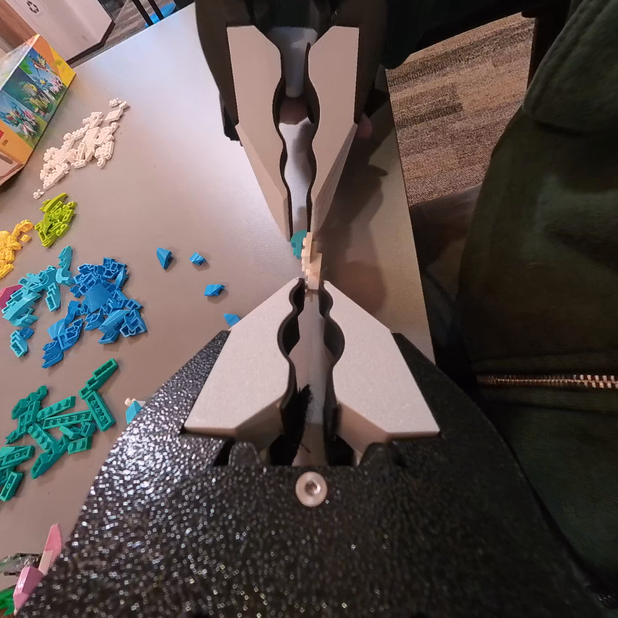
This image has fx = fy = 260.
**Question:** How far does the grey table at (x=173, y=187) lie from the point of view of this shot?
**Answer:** Around 26.0 cm.

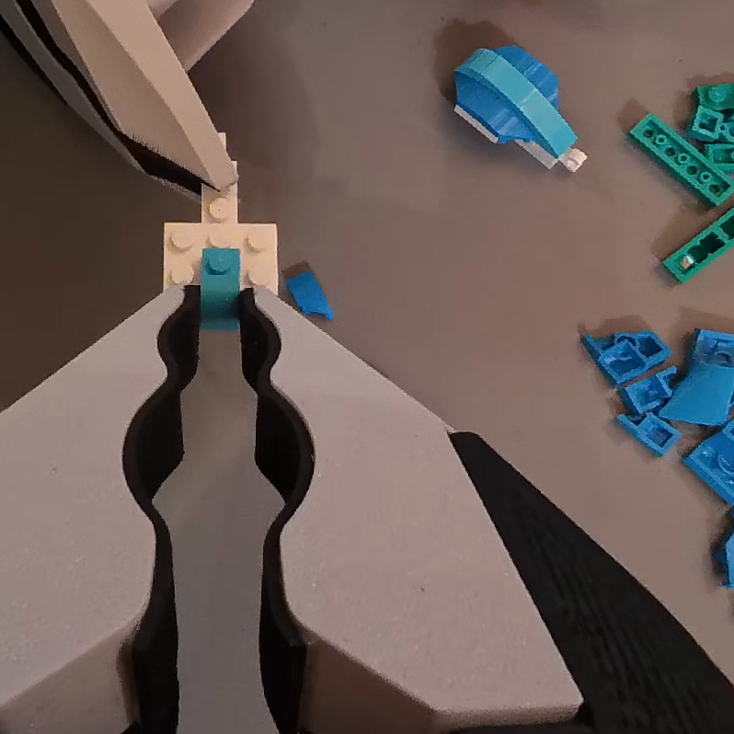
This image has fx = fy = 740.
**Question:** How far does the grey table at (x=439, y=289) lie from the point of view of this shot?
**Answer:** Around 22.6 cm.

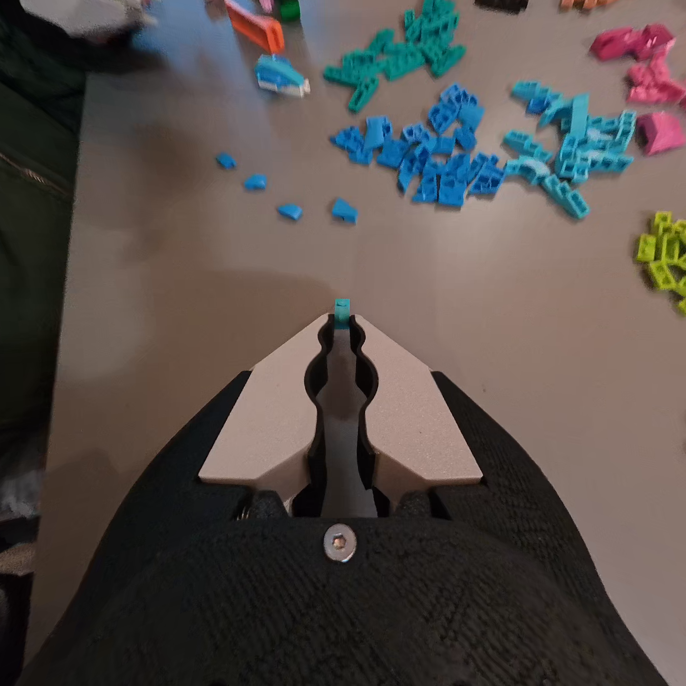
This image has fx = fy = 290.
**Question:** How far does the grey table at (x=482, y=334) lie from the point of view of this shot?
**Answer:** Around 16.4 cm.

